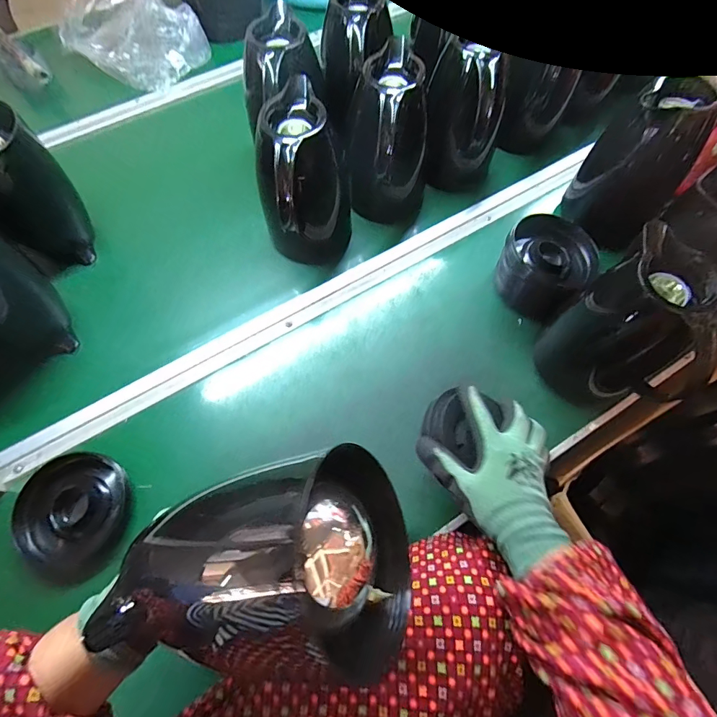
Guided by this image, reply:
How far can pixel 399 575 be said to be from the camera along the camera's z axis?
284 mm

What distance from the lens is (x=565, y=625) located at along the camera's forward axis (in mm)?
287

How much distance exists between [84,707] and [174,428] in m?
0.29

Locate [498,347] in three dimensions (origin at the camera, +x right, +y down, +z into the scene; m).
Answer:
(0.198, -0.016, 0.572)

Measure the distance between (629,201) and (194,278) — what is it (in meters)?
0.64

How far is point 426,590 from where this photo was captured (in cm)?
36.0

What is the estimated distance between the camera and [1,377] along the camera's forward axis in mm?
538

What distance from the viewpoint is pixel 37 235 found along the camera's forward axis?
563 mm

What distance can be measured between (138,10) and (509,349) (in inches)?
37.12

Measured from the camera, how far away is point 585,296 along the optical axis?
46.0 centimetres

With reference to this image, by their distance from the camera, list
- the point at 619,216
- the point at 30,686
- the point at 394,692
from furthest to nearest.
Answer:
1. the point at 619,216
2. the point at 394,692
3. the point at 30,686

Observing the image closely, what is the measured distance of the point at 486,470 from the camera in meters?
0.38

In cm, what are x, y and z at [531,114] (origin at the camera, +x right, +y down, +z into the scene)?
(28.9, -40.6, 67.1)

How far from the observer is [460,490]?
1.256ft

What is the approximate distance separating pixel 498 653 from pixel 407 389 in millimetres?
305

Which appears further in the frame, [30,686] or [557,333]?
[557,333]

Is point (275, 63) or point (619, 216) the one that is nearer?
point (275, 63)

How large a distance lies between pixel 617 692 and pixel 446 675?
125 millimetres

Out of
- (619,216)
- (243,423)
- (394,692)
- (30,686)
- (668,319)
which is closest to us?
(30,686)

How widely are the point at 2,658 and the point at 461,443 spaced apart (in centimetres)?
39.8

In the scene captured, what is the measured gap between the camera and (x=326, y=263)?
63.9 cm

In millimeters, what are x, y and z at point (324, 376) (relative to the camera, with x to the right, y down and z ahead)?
(-47, 24, 554)
